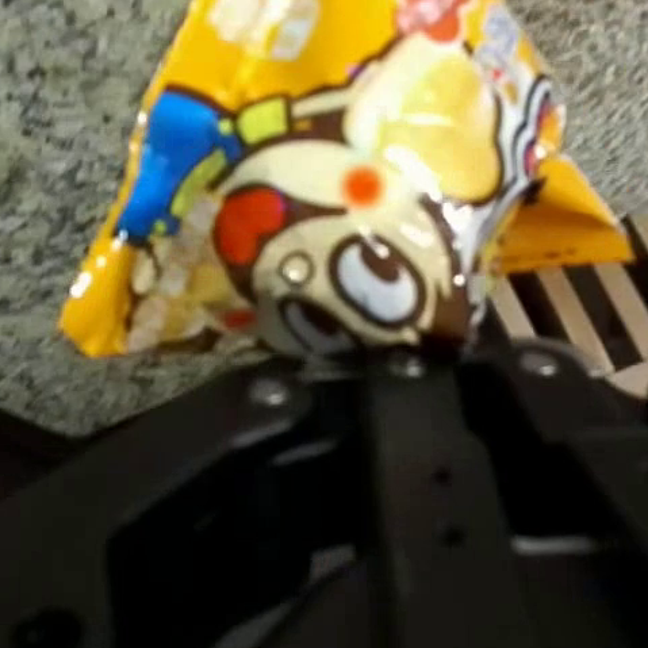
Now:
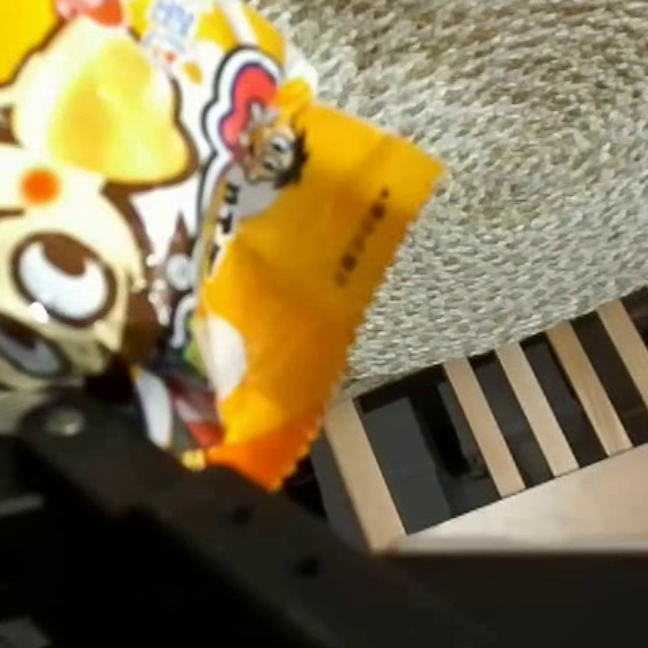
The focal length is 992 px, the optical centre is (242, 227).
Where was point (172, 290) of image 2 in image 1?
moved
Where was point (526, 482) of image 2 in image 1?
hidden
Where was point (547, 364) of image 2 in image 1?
[531, 295]
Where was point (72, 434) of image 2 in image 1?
on the gripper
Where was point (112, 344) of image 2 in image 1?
moved
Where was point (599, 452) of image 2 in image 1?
hidden
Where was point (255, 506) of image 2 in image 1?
on the gripper
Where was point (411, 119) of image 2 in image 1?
hidden
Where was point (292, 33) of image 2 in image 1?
out of view
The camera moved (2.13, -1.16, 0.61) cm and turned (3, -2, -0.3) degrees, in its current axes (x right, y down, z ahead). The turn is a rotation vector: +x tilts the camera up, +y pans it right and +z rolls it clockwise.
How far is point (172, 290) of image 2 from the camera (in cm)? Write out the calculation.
In image 1: it moved, so can't triangulate
Depth by eye ≈ 14.5 cm
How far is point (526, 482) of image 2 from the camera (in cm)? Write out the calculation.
In image 1: hidden, so can't triangulate
Depth by eye ≈ 82.6 cm
